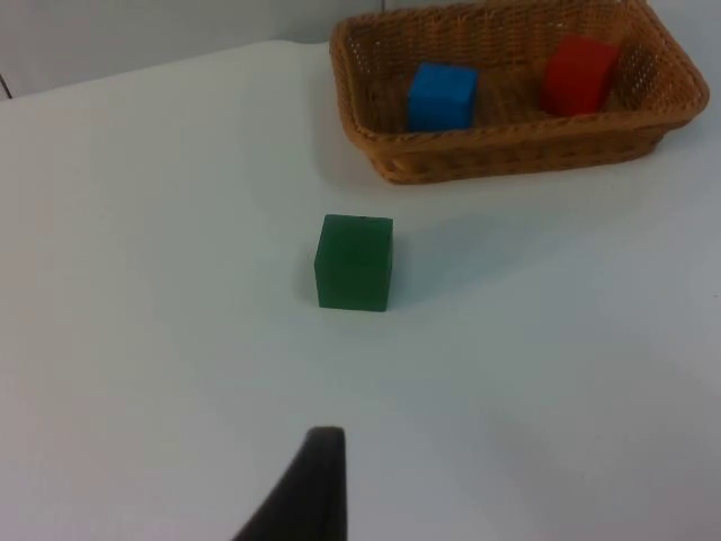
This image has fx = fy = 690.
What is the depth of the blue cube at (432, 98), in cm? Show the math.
Real span ≈ 5.2 cm
Edge pixels: (410, 96), (473, 103)
Span in pixels = √((473 − 410)² + (103 − 96)²) = 63 px
Distance = focal length × real span ÷ span in pixels = 690 × 5.2 ÷ 63 = 57.0 cm
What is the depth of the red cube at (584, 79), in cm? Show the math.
Real span ≈ 5.9 cm
Edge pixels: (547, 69), (611, 87)
Span in pixels = √((611 − 547)² + (87 − 69)²) = 66 px
Distance = focal length × real span ÷ span in pixels = 690 × 5.9 ÷ 66 = 61.7 cm
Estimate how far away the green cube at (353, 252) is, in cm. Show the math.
Real span ≈ 6.7 cm
Edge pixels: (350, 309), (356, 217)
Span in pixels = √((356 − 350)² + (309 − 217)²) = 92 px
Distance = focal length × real span ÷ span in pixels = 690 × 6.7 ÷ 92 = 50.2 cm
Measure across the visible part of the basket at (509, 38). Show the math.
Real span ≈ 29.3 cm
Edge pixels: (339, 103), (695, 68)
Span in pixels = √((695 − 339)² + (103 − 68)²) = 358 px
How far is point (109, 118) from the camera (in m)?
0.661
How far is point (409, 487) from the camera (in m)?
0.415
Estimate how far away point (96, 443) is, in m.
0.440
